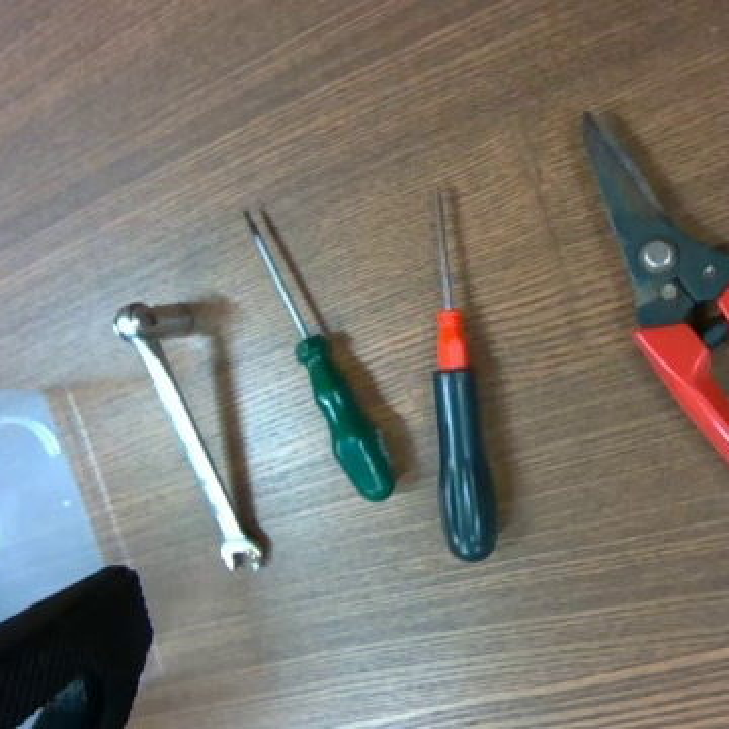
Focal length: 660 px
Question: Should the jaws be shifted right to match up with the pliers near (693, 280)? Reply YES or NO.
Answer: YES.

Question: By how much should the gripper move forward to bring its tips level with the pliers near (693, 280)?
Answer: 15.4 cm.

